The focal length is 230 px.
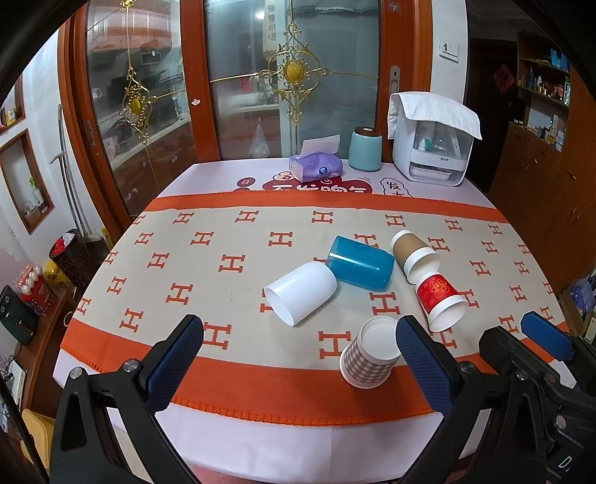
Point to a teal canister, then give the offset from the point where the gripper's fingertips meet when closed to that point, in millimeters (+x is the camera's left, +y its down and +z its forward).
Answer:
(365, 149), offset (-212, -357, 510)

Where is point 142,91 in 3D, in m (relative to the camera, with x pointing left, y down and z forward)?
(0.641, -0.672, 0.607)

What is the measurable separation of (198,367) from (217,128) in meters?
0.807

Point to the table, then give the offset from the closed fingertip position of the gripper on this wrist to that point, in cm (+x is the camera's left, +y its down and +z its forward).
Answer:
(298,446), offset (-0.2, 19.0, 6.4)

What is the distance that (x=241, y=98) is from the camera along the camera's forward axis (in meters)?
0.665

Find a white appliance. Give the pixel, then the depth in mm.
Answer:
[432, 149], 564 mm

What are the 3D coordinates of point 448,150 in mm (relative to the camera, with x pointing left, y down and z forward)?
(-485, -326, 563)

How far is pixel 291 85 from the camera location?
626 millimetres

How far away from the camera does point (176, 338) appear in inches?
3.28

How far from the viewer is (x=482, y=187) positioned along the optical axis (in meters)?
1.799

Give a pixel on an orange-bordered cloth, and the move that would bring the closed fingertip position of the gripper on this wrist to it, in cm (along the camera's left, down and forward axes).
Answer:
[238, 261], offset (10.7, -1.9, 28.3)

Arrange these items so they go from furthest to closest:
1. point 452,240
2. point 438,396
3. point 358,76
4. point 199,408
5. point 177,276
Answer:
point 358,76, point 452,240, point 177,276, point 199,408, point 438,396

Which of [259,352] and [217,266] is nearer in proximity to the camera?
[259,352]

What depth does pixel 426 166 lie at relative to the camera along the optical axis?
23.79 inches

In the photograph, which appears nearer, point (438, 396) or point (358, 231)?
point (438, 396)

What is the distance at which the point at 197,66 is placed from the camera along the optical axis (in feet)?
1.771

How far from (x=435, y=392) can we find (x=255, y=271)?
13.93 inches

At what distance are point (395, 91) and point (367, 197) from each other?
1.459 ft

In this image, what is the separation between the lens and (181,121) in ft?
2.470

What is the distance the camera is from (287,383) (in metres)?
0.255

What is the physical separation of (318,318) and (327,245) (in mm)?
160

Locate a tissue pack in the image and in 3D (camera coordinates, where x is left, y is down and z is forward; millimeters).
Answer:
(315, 167), at (-53, -239, 613)
